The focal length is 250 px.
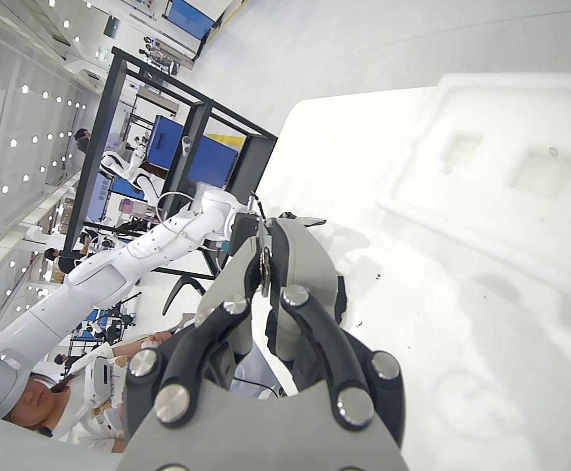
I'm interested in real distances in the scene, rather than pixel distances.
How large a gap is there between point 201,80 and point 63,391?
18.659 ft

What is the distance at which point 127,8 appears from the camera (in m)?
4.284

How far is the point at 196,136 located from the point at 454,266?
97.2cm

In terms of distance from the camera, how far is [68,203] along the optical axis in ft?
16.630

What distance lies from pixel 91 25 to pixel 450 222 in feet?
25.089

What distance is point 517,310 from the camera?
25.3 centimetres

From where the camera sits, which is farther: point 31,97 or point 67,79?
point 67,79

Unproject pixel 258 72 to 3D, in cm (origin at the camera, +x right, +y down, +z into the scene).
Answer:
(-31.1, -181.0, 266.3)

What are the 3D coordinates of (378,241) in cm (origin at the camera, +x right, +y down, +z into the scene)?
(14.8, 1.2, 40.0)

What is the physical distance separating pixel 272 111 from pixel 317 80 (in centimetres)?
57.4

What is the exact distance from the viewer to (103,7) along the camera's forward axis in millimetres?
4074

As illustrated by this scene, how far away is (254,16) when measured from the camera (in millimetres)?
3275

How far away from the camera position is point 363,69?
142.4 cm

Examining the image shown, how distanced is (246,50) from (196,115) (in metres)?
2.879

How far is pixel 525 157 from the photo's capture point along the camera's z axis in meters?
0.253

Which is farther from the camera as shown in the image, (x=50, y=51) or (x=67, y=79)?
(x=67, y=79)

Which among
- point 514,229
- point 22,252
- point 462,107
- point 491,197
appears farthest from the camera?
point 22,252

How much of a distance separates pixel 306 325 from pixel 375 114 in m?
0.491

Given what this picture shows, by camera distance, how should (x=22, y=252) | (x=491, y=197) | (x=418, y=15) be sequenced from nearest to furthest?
1. (x=491, y=197)
2. (x=418, y=15)
3. (x=22, y=252)

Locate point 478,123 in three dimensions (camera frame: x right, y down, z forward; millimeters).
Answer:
(236, -137, 295)

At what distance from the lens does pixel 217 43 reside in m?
4.717

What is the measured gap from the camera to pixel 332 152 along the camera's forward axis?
53.3 centimetres

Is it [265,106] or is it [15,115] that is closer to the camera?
[265,106]
